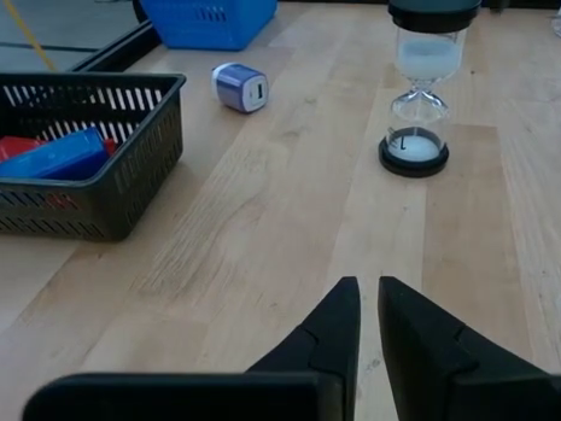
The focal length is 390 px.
Compared with the jaws, the black bin located at (x=48, y=151) is off to the left.
Compared with the jaws, the hourglass located at (x=424, y=91) is off to the right.
To face the hourglass located at (x=424, y=91) head-on, the arm should shift in its camera frame up.
